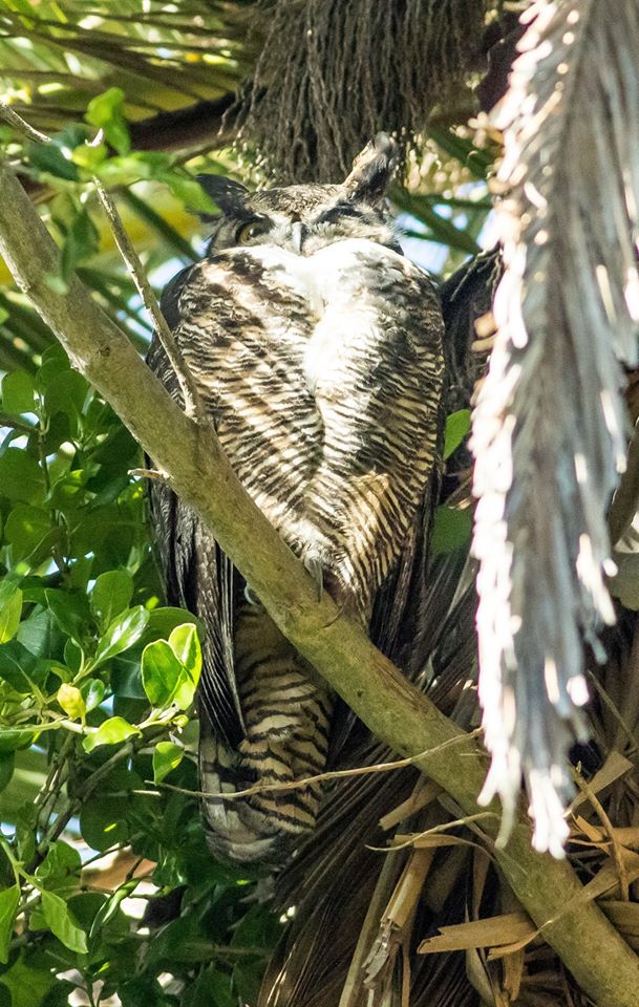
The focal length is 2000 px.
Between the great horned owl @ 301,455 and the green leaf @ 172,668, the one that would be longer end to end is the great horned owl.
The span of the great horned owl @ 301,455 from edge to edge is 0.7 feet.
